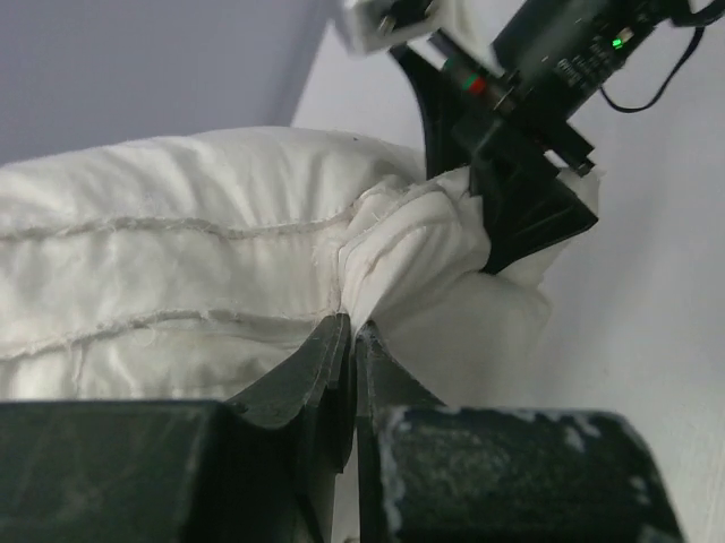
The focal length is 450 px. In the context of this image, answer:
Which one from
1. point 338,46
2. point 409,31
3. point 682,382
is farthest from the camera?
point 338,46

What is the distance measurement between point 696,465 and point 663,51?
1.509 feet

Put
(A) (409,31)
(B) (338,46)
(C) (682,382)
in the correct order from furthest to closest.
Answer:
(B) (338,46) > (C) (682,382) > (A) (409,31)

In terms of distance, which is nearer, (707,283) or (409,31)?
(409,31)

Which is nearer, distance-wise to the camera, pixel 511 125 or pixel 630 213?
pixel 511 125

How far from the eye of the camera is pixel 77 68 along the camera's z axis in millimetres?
505

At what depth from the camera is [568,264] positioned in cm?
51.5

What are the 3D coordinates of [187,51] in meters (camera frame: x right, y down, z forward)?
(-0.253, -0.316, 0.617)

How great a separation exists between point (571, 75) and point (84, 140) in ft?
1.795

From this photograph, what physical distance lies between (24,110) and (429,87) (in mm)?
466

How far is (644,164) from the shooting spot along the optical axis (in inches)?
19.78

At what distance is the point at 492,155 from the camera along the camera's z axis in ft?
0.634

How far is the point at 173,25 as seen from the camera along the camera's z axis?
593mm

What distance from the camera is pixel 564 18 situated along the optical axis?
197 millimetres

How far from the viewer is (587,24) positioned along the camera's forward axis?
7.61 inches

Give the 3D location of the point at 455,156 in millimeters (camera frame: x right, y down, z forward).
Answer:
(56, -75, 280)

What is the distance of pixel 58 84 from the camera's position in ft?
1.618

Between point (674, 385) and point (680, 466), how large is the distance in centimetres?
7.8

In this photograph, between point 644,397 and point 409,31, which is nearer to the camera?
point 409,31

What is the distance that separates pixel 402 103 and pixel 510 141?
20.25 inches

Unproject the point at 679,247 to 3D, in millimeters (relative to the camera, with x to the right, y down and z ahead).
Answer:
(335, -31, 471)

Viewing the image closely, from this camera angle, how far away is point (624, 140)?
1.694ft

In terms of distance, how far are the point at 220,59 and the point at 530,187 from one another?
2.010 feet
